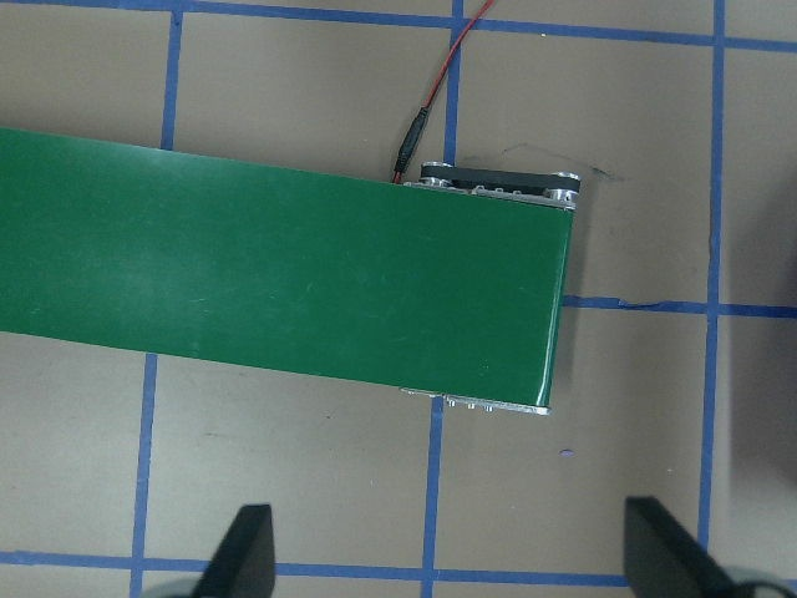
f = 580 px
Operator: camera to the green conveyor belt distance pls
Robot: Approx. 0.423 metres.
